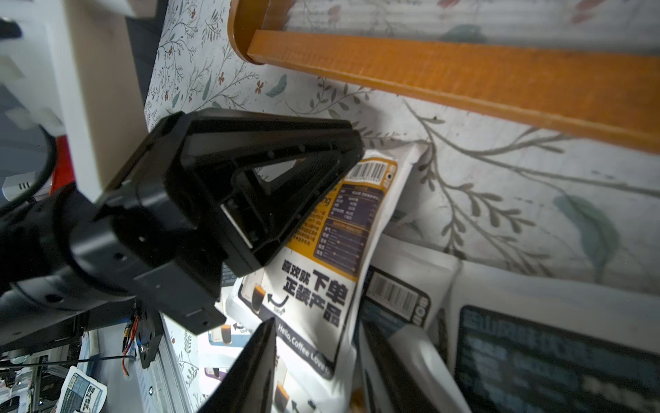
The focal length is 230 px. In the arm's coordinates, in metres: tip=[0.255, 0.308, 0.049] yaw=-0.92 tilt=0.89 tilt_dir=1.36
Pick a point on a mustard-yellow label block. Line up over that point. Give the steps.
Mustard-yellow label block: at (311, 230)
Where the gripper would land: (322, 334)
Offset right in the picture ≈ -0.016 m
Offset up in the picture ≈ 0.041 m
Picture right, in the arm's axes = (cos(yaw), sin(yaw)) = (cos(-0.92), sin(-0.92)) = (0.606, -0.796)
Picture up, in the arm's axes = (-sin(yaw), cos(yaw)) = (0.796, 0.606)
Move = offset right · picture right + offset up · picture up = -0.016 · (0.606, -0.796) + 0.041 · (0.796, 0.606) = (0.023, 0.038) m
Goal = tip + move = (0.255, 0.308) + (0.023, 0.038) = (0.278, 0.346) m
Length of the move = √(0.023² + 0.038²) = 0.044 m
Lined up before moving (within 0.02 m)? 0.044 ≥ 0.02, so no
